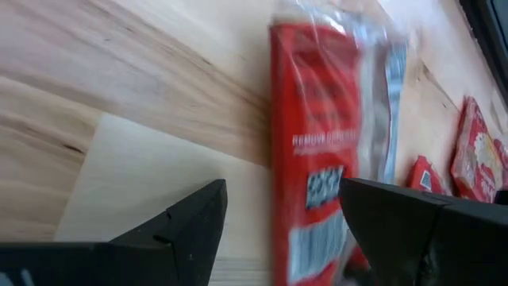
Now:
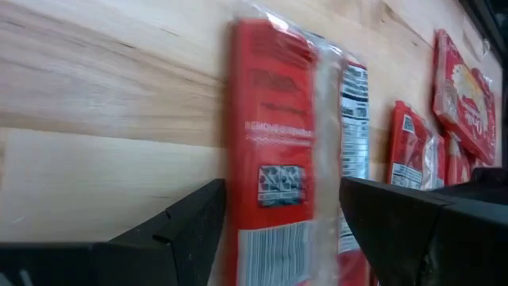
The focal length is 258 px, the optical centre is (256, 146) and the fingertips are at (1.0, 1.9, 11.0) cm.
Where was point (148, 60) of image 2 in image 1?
[218, 76]
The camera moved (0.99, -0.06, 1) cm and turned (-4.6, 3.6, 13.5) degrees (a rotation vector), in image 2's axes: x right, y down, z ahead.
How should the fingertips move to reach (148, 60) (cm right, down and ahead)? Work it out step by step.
In image 1: (218, 76)
Lens distortion: small
Corrected for the turn = (218, 76) rotated by (4.6, -3.6, -13.5) degrees = (182, 66)
Parallax in x = 182 - 148 = 34 px
Pixels from centre = 182 - 256 = -74 px
Depth = (focal length * move right - pixels from centre * move ahead) / parallax = (258 * 0.99 - (-74) * 1) / 34 = (255.42 - (-74)) / 34 = 329.42 / 34 = 9.7 cm
Right of the camera = (x - centre x) * depth / focal length = (148 - 256) * 9.7 / 258 = -4.1 cm
Down from the camera = (y - centre y) * depth / focal length = (60 - 146) * 9.7 / 258 = -3.2 cm
Offset = (right, down, depth) - fingertips = (-4.1, -3.2, 9.7) - (1.0, 1.9, 11.0) = (-5.1, -5.1, -1.3) cm
Between the fingers? no
